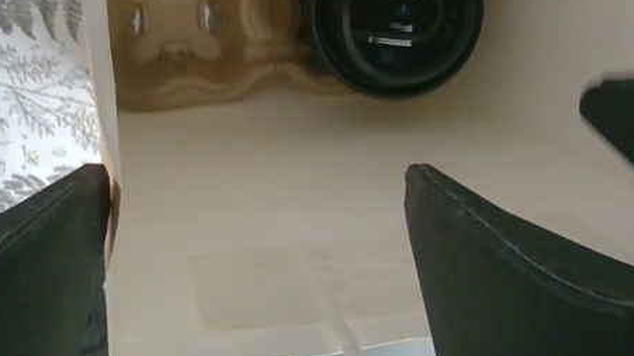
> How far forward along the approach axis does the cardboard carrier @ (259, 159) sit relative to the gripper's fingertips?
approx. 7.3 cm
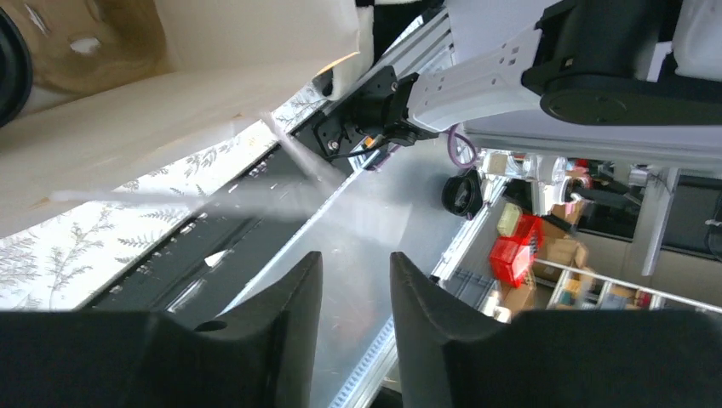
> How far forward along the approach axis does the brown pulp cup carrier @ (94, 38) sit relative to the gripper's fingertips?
approx. 23.8 cm
